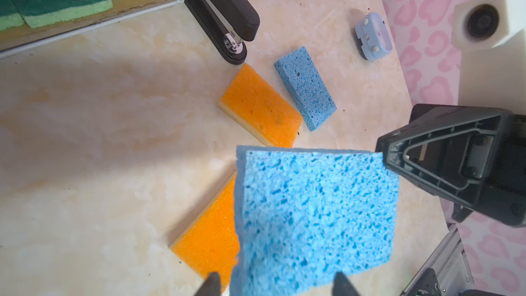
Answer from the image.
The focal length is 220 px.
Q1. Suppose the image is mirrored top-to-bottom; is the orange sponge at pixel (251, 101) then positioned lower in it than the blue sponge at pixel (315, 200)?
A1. yes

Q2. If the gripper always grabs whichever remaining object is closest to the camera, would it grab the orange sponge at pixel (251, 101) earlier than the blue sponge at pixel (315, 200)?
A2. no

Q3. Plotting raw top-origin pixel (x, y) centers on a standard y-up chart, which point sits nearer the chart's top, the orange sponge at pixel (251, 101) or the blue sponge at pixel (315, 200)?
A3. the blue sponge

